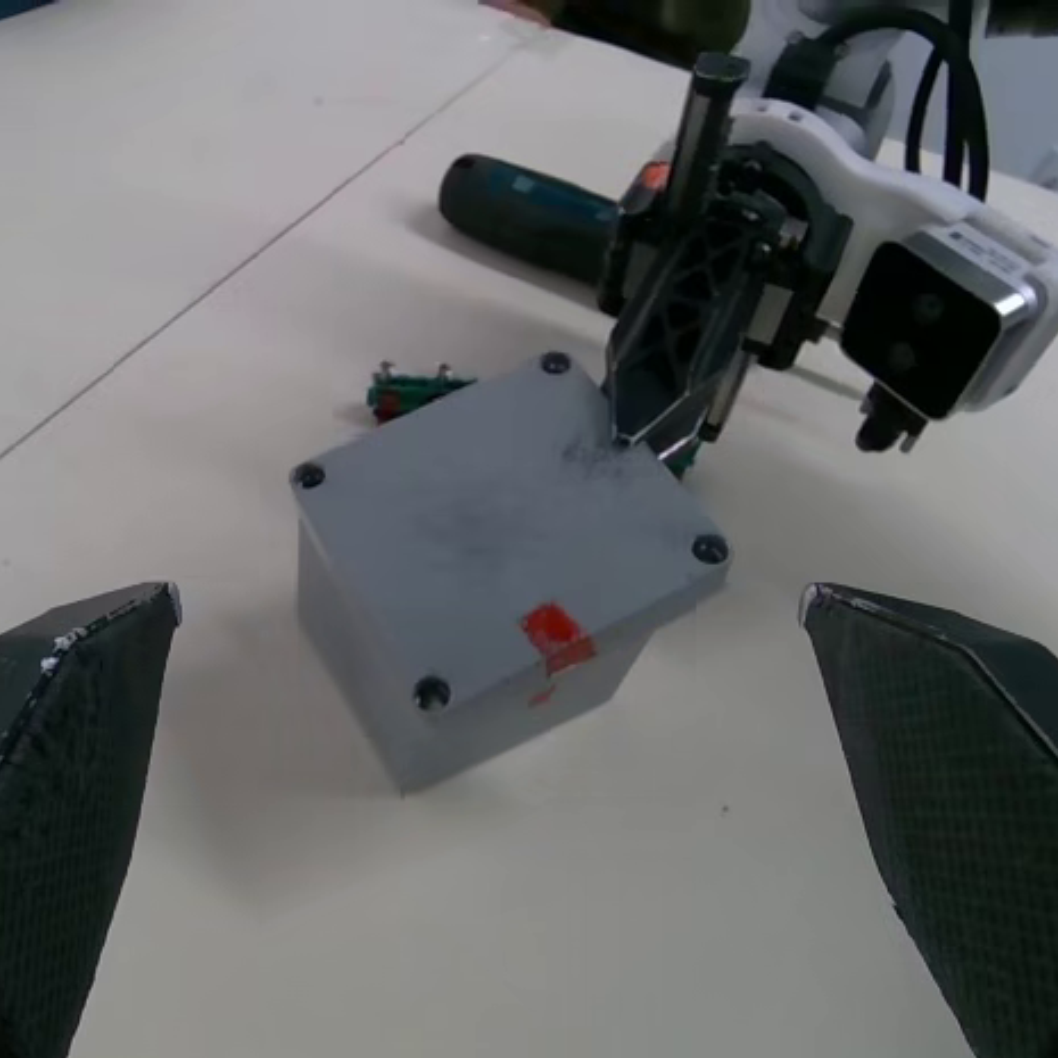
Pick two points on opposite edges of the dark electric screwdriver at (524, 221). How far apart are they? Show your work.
True size ~ 3.9 cm
Endpoints: (511, 255), (545, 173)
Apparent size = sqrt((545 - 511)**2 + (255 - 173)**2) = 89 px
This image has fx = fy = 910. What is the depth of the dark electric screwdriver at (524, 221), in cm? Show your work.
Depth = focal length * true size / apparent size = 910 * 3.9 / 89 = 39.9 cm
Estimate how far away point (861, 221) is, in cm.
25.2
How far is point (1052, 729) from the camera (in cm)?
6.5
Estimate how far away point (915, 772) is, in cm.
7.9
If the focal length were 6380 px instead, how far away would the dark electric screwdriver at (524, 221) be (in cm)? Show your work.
Depth = focal length * true size / apparent size = 6380 * 3.9 / 89 = 279.6 cm
